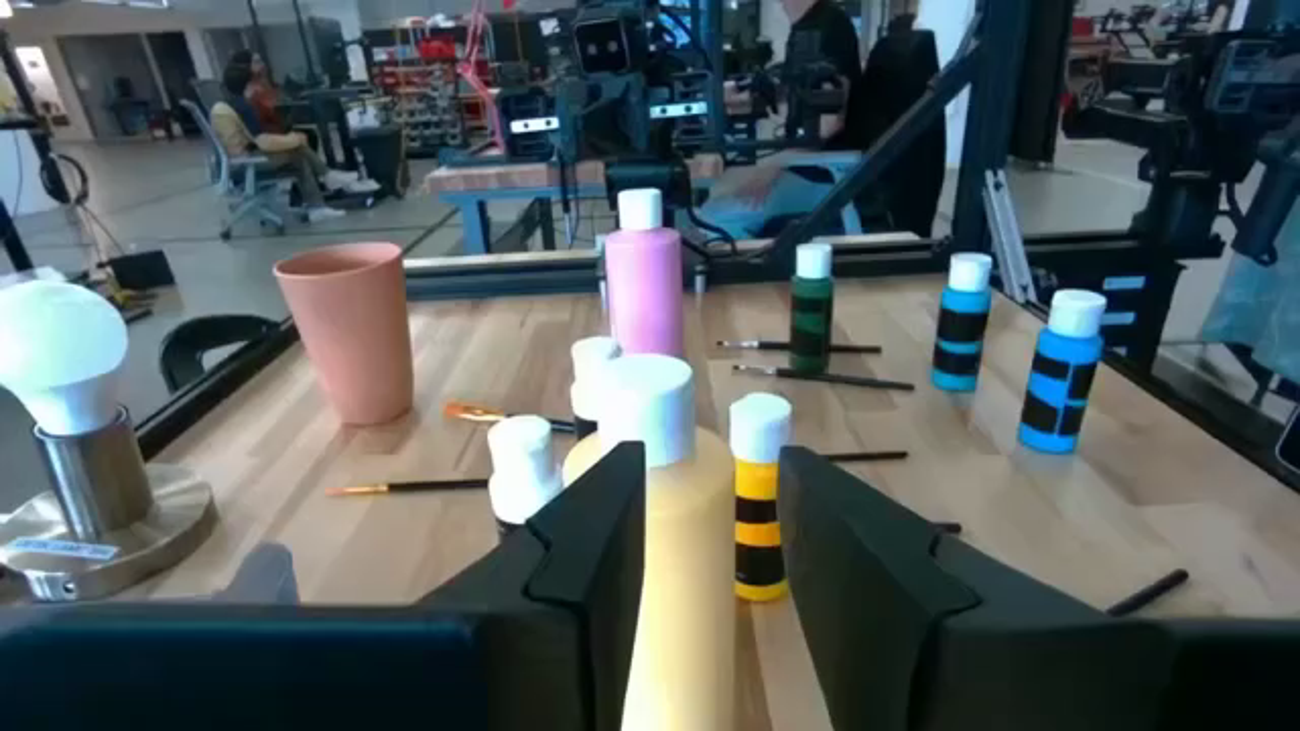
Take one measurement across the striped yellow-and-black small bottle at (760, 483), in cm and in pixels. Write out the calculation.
Physical size ≈ 10.1 cm
Edge pixels: (760, 392), (760, 600)
Size in pixels = 600 − 392 = 208 px
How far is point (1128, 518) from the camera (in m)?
0.352
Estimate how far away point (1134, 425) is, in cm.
43.5
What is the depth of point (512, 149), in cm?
58.1
